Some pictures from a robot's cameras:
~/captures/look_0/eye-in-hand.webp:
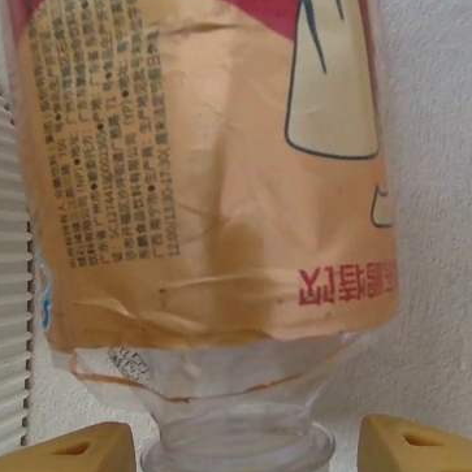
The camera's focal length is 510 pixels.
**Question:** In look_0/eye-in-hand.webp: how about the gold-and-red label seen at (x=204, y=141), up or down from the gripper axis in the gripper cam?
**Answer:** up

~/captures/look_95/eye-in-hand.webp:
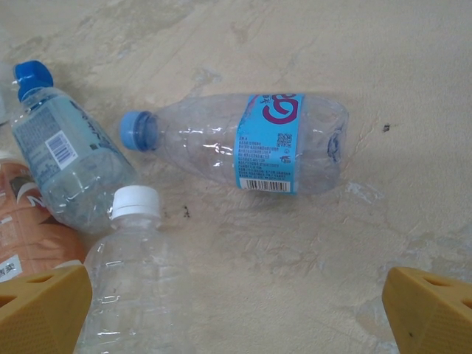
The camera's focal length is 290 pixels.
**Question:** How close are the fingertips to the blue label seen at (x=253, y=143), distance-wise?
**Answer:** 0.097 m

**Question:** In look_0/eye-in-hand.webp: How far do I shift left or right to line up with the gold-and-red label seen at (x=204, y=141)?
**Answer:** left 0.004 m

